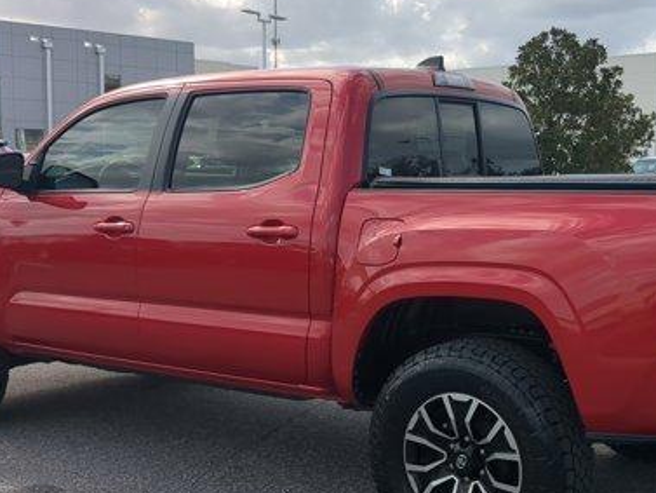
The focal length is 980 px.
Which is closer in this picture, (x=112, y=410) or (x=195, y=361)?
(x=195, y=361)

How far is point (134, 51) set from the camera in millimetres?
54238

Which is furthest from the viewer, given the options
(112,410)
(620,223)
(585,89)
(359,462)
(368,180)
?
(585,89)

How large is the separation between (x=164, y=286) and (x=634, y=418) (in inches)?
85.2

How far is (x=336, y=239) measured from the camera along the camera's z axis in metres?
3.79

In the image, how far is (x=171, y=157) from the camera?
4528mm

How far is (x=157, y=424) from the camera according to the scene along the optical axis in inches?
219

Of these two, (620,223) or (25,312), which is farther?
(25,312)

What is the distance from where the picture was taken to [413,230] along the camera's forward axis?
355 centimetres

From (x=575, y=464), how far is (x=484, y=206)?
935 millimetres

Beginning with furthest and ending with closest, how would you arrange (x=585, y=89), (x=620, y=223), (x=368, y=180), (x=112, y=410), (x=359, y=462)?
(x=585, y=89) > (x=112, y=410) > (x=359, y=462) > (x=368, y=180) > (x=620, y=223)

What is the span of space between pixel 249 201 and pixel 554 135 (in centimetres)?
1459

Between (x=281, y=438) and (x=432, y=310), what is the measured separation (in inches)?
67.4

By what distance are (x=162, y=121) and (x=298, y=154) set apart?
35.1 inches

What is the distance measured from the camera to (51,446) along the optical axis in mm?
5132

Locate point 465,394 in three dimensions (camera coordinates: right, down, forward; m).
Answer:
(0.48, 0.52, 3.40)

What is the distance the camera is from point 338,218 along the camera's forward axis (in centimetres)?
381

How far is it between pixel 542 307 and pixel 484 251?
287 mm

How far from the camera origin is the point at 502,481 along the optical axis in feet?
11.1

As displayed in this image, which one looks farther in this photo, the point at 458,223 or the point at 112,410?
the point at 112,410

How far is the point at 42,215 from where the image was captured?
4928 millimetres

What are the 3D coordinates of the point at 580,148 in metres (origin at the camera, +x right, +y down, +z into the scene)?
(4.65, -1.80, 17.88)

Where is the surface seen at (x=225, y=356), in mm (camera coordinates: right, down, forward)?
(-432, 464, 4172)
